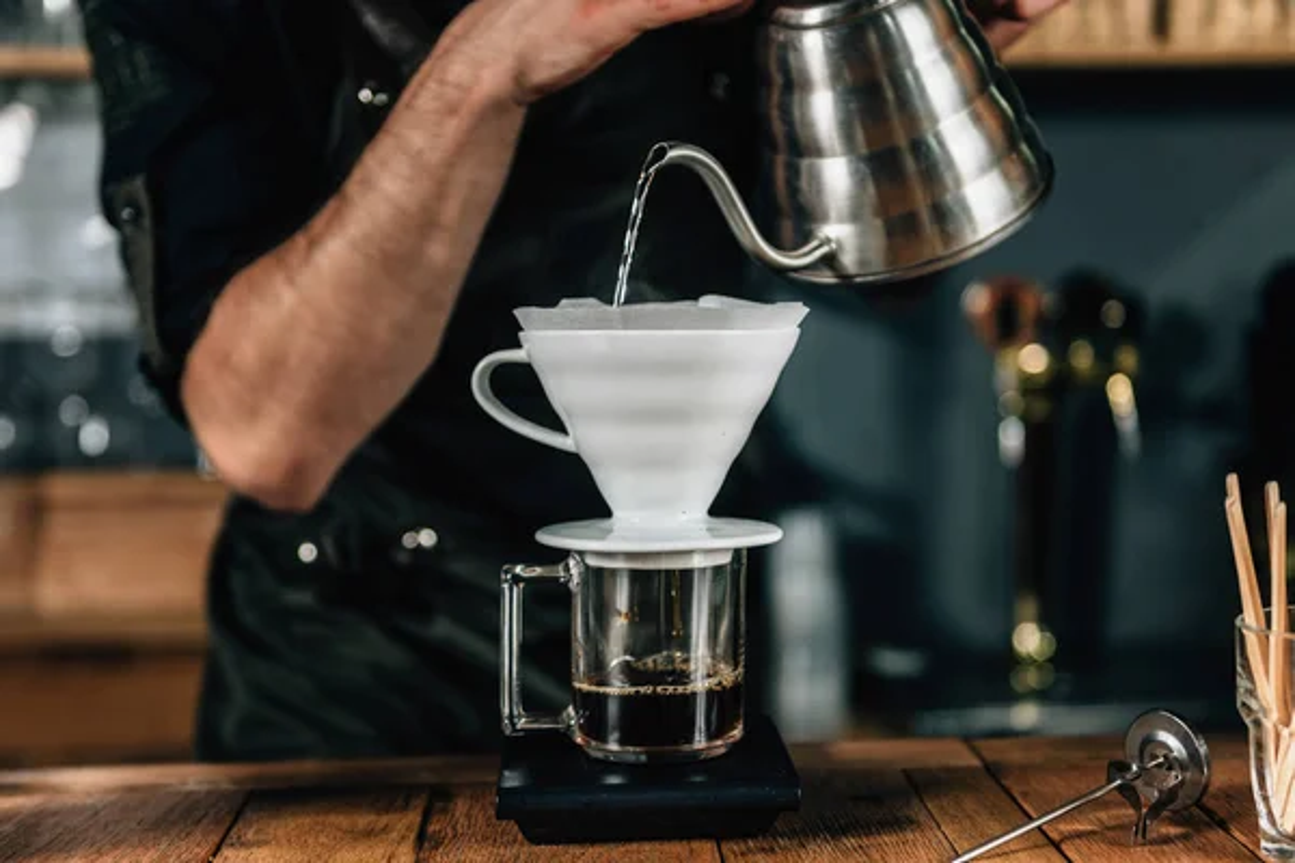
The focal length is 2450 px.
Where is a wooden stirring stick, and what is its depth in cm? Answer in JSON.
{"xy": [1278, 607], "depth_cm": 98.8}
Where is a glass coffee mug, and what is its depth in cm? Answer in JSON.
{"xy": [639, 654], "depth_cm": 102.2}
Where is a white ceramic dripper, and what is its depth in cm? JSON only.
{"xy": [650, 393], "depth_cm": 100.7}
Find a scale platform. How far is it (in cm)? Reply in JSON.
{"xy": [646, 792], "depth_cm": 99.1}
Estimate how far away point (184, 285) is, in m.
1.253
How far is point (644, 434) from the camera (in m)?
1.018
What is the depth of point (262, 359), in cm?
124.2
